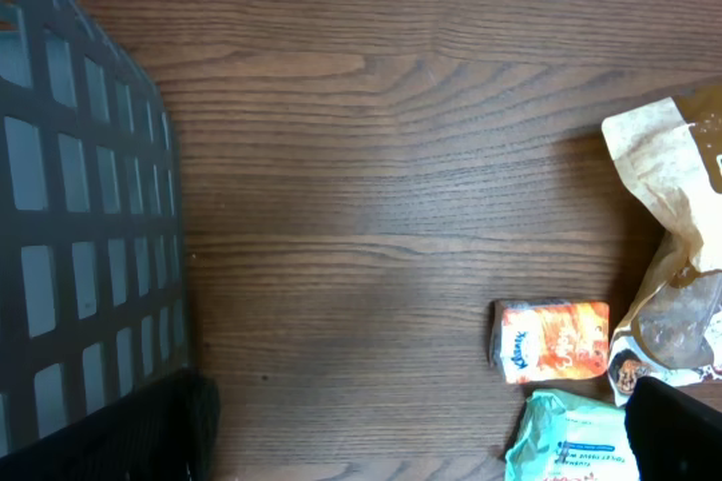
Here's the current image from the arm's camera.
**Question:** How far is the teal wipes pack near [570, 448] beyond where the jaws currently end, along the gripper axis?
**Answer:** 5.2 in.

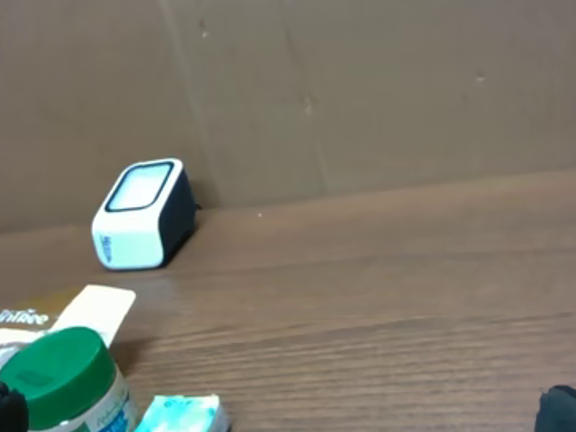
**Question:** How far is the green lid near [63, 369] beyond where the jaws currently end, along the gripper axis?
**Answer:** 6.6 in.

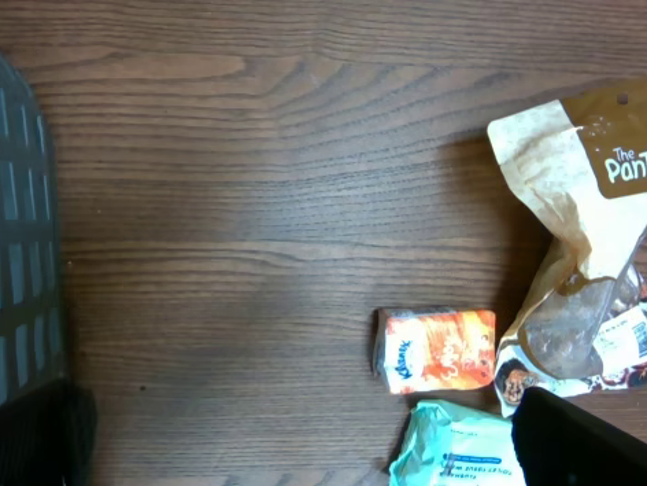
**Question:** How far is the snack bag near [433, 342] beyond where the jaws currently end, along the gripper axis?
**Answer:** 6.4 in.

